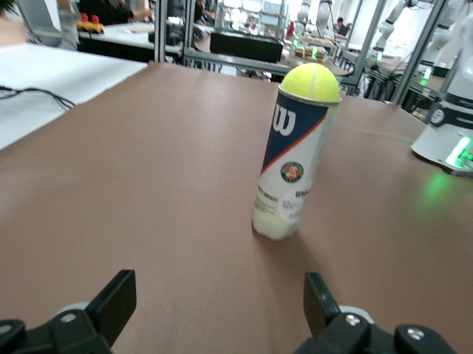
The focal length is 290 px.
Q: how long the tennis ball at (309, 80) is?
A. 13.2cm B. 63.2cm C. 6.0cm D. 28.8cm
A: C
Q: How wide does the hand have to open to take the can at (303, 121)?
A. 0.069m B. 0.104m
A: A
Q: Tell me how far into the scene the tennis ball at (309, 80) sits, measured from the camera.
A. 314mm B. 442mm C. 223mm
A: A
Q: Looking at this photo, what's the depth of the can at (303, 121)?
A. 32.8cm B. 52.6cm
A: A
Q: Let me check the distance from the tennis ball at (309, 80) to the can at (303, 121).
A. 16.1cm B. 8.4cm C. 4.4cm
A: C
